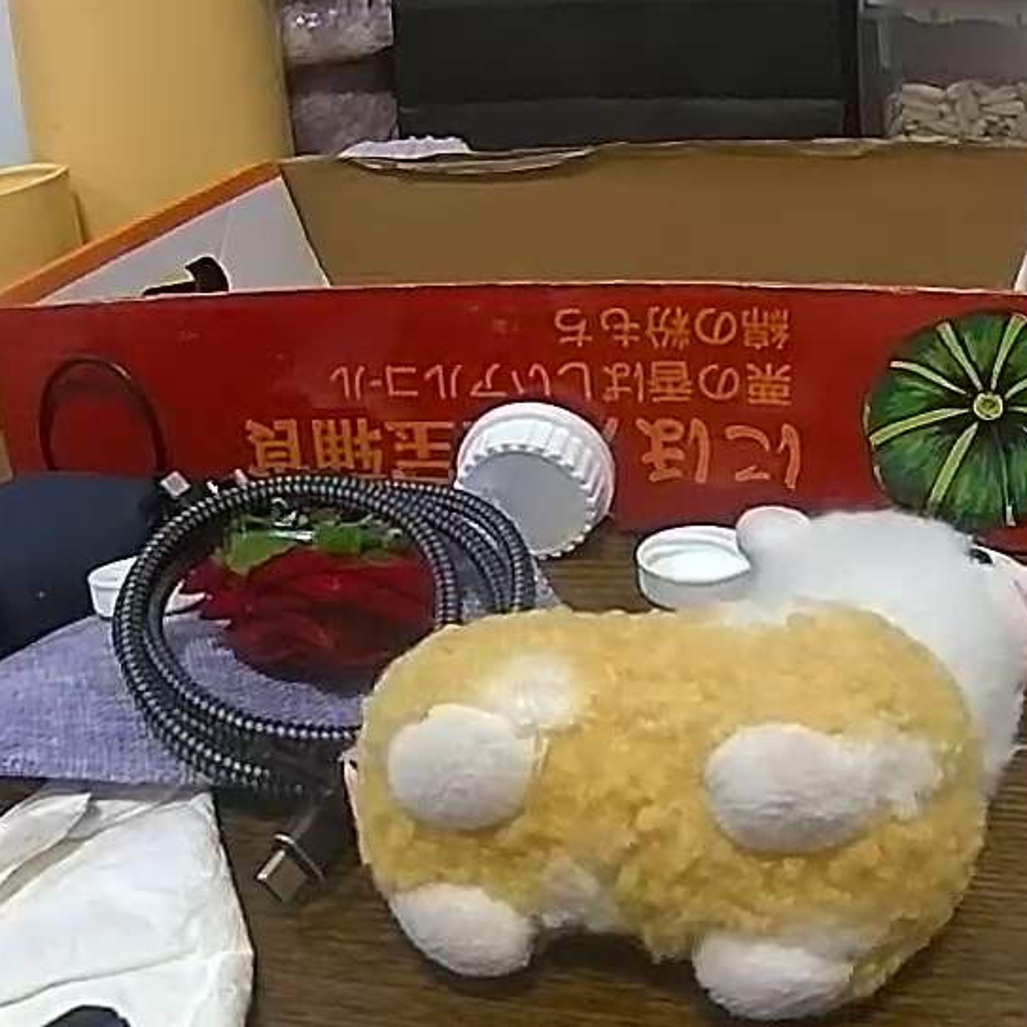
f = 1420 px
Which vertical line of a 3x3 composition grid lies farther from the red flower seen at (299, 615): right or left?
right
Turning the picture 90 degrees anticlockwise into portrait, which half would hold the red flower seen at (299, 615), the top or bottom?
bottom
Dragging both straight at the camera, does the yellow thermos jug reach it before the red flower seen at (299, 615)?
no
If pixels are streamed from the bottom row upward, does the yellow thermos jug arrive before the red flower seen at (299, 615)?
no
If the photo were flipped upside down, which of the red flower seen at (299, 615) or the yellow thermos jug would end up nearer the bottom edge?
the yellow thermos jug
